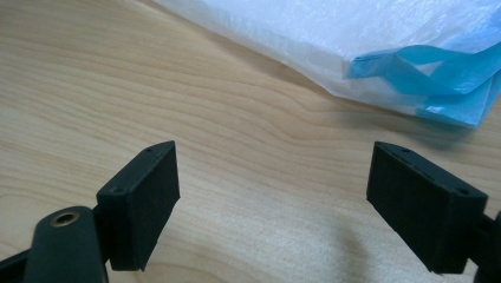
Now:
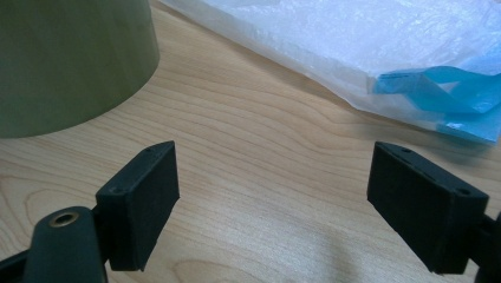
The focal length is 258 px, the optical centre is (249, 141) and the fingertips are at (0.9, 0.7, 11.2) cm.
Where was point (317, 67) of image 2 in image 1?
[292, 53]
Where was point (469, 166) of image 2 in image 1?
[451, 152]
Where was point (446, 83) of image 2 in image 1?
[427, 64]
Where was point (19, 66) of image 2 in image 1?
out of view
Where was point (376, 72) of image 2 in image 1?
[351, 55]
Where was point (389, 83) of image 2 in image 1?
[363, 66]
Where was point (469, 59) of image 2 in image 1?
[453, 37]
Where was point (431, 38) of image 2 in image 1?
[415, 16]
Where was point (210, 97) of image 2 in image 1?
[183, 90]
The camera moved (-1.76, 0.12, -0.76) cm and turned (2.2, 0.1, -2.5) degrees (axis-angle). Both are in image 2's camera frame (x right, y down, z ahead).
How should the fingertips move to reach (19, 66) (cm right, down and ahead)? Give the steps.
In image 1: out of view, so can't triangulate
Depth ~ 14.3 cm
Right of the camera ~ -12.9 cm
Down from the camera ~ -4.2 cm
From the fingertips = (right, down, depth) - fingertips = (-12.9, -4.2, 14.3) - (0.9, 0.7, 11.2) = (-13.8, -4.9, 3.1) cm
If I closed now, would that point be between the fingertips? no
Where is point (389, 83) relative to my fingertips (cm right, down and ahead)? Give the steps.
In image 1: (363, 66)
Lens distortion: small
Corrected for the turn = (363, 66) rotated by (-2.2, -0.1, 2.5) degrees = (364, 82)
Shift in x = 364 - 389 = -25 px
Pixels from centre = 364 - 249 = 115 px
Depth = (focal length * move right - pixels from centre * move ahead) / shift = (258 * (-1.76) - 115 * (-0.76)) / (-25) = (-454.08 - (-87.4)) / (-25) = -366.68 / (-25) = 14.7 cm
Right of the camera = (x - centre x) * depth / focal length = (389 - 249) * 14.7 / 258 = 8.0 cm
Down from the camera = (y - centre y) * depth / focal length = (83 - 141) * 14.7 / 258 = -3.3 cm
From the fingertips = (right, down, depth) - fingertips = (8.0, -3.3, 14.7) - (0.9, 0.7, 11.2) = (7.1, -4.0, 3.5) cm
If I closed now, would that point be between the fingertips? no
